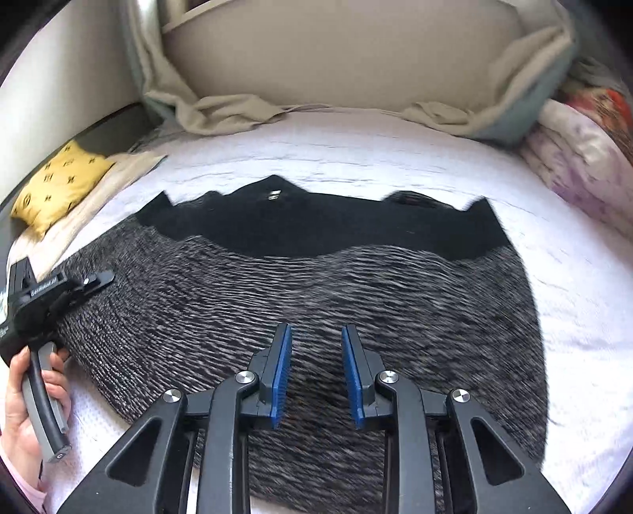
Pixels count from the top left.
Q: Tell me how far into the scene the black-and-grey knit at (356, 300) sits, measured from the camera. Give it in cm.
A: The distance between the lens and the black-and-grey knit at (356, 300) is 15.5 cm.
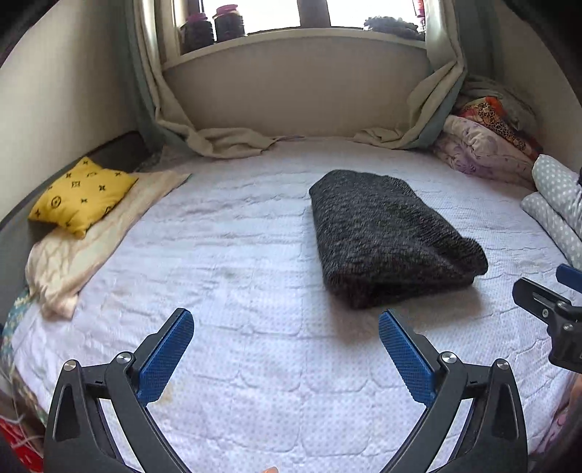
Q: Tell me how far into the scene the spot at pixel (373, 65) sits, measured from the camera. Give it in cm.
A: The distance between the lens and the spot at pixel (373, 65) is 66.9 cm.
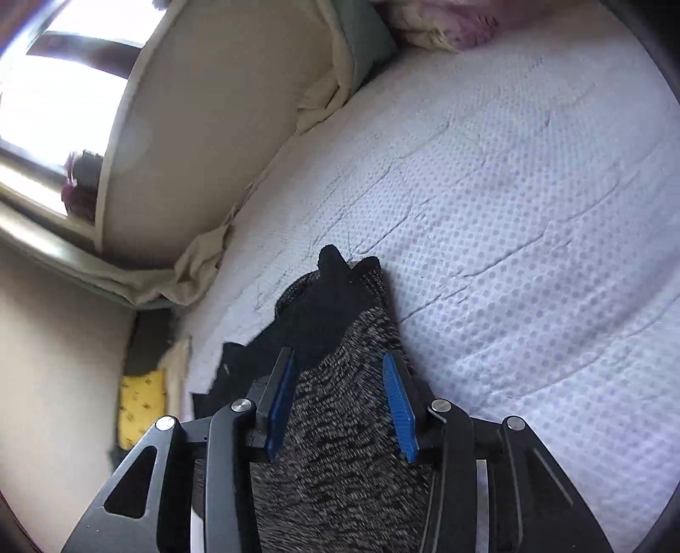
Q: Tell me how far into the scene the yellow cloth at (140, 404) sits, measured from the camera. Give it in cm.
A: The distance between the lens and the yellow cloth at (140, 404) is 68.4 cm.
